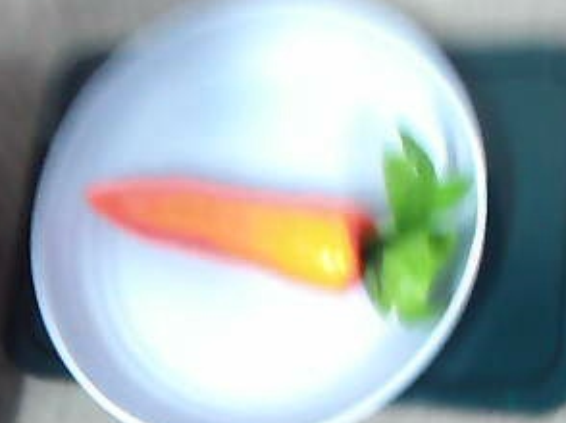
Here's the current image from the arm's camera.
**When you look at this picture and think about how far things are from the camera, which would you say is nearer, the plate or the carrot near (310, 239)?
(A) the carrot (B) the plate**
(A)

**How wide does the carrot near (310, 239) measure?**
28 mm.

